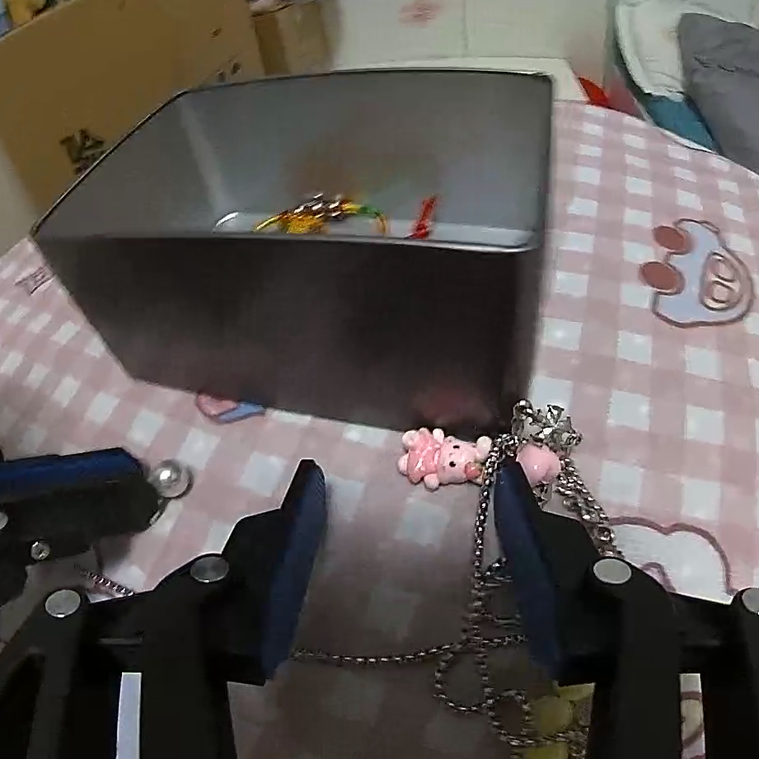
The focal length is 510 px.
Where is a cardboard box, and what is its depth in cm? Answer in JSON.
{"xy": [67, 84], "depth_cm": 59.3}
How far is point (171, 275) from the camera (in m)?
0.113
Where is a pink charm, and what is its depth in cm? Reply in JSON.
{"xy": [438, 460], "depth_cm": 13.2}
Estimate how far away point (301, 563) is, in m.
0.092
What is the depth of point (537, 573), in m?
0.082
